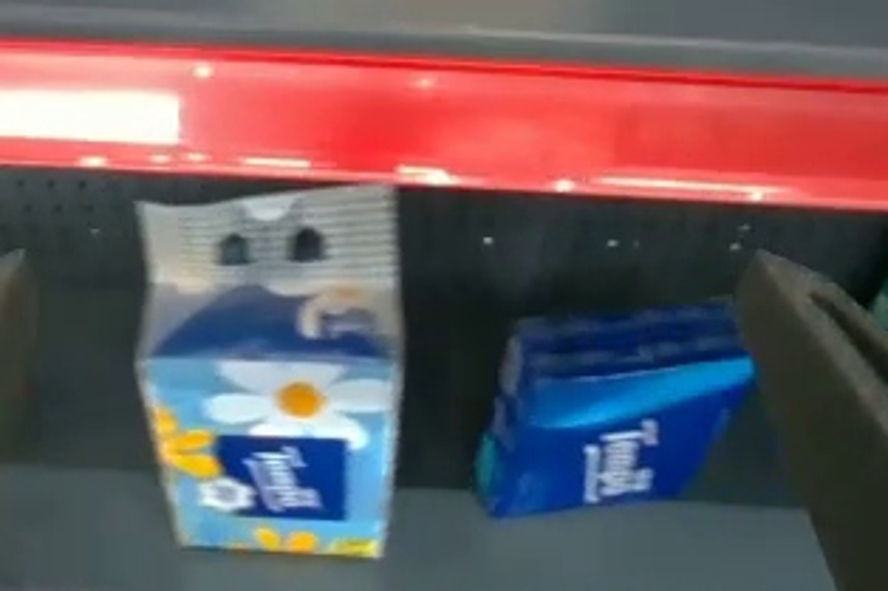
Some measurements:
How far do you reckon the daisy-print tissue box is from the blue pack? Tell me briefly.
Best guess: 22.6 cm.

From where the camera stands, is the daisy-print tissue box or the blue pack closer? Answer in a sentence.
The daisy-print tissue box is nearer the lens.

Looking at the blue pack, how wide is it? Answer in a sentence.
I'd put it at 16.0 cm.

